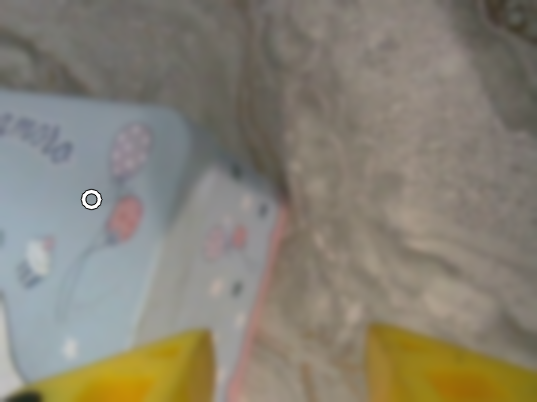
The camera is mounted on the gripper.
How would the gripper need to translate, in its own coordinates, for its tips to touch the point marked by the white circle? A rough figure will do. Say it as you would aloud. left by fifty-four millimetres, then up by twenty millimetres, then forward by thirty-three millimetres
